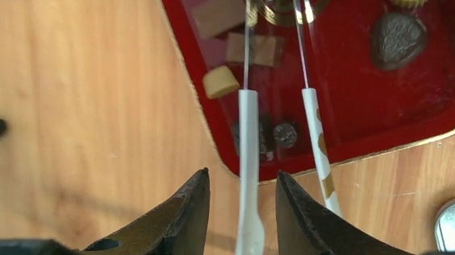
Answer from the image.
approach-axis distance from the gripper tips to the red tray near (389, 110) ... 70 millimetres.
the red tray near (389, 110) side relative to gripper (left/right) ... Right.
